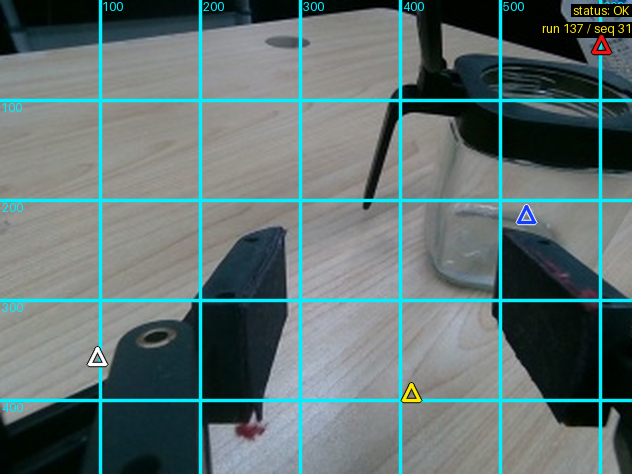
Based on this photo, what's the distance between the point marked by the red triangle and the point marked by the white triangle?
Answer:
0.316m
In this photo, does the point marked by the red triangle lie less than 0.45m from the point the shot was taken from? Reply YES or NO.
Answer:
YES
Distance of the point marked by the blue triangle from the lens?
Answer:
0.160m
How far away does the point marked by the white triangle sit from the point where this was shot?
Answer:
0.161m
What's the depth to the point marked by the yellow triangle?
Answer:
0.149m
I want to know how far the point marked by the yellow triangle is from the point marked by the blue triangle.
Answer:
0.080m
